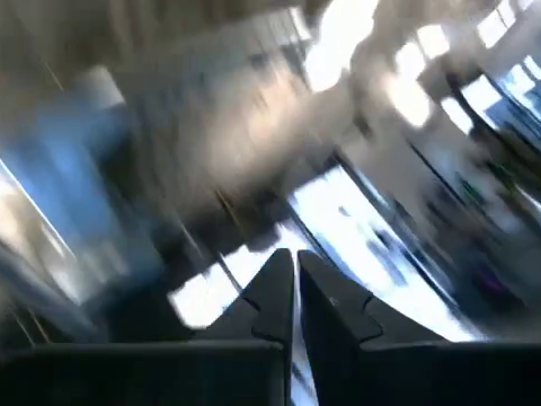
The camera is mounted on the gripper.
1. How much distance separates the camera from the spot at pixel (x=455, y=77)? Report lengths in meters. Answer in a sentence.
The range from the camera to the spot at pixel (x=455, y=77) is 2.779 m.
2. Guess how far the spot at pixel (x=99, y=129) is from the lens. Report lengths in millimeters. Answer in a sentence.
The z-distance from the camera to the spot at pixel (x=99, y=129) is 1937 mm.
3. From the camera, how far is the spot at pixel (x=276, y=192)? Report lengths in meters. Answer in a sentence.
The z-distance from the camera to the spot at pixel (x=276, y=192) is 2.960 m.
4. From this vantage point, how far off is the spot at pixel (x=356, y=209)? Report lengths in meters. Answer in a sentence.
The spot at pixel (x=356, y=209) appears at a camera distance of 2.867 m.
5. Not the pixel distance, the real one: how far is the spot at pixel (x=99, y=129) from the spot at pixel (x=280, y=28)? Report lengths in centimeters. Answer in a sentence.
The spot at pixel (x=280, y=28) lies at a distance from the spot at pixel (x=99, y=129) of about 125.6 cm.
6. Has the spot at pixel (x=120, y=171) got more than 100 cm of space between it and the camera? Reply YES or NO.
YES.
